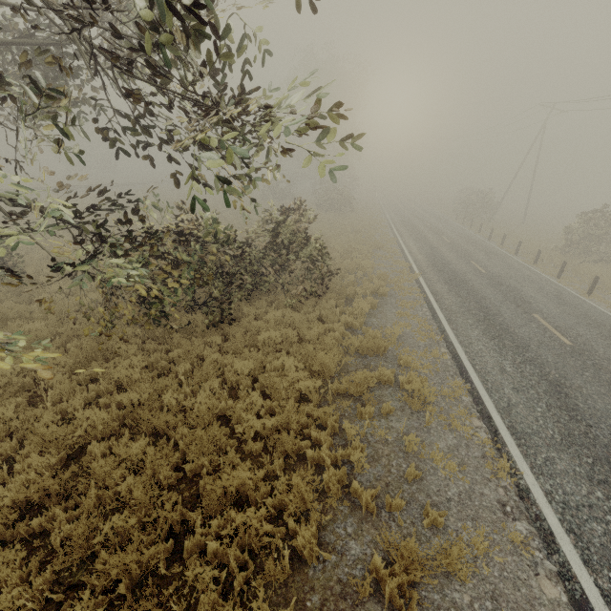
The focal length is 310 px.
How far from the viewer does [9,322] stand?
8.77 meters

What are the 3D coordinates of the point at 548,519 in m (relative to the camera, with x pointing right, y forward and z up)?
(3.80, 4.77, -3.35)

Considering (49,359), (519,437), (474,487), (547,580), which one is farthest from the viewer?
(49,359)

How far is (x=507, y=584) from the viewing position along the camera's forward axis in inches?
161

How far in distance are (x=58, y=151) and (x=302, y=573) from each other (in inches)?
240

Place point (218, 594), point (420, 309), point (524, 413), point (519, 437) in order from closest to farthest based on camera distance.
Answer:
point (218, 594), point (519, 437), point (524, 413), point (420, 309)

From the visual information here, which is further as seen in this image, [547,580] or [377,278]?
[377,278]

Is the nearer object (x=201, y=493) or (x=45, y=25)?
(x=201, y=493)

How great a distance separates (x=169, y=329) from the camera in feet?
30.1

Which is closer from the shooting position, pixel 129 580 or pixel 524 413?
pixel 129 580

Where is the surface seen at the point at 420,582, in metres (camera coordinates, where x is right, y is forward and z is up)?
(1.53, 4.06, -3.68)

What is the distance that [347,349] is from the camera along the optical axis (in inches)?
360

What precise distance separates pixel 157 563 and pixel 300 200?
1019cm

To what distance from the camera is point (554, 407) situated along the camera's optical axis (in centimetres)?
704

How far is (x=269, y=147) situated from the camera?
5.97m

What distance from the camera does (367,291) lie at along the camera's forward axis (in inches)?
495

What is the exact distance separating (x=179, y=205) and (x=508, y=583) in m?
10.2

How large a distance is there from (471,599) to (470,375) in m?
5.09

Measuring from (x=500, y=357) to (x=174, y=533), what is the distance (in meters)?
8.94

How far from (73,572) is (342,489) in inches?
153

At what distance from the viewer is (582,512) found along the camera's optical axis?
488cm
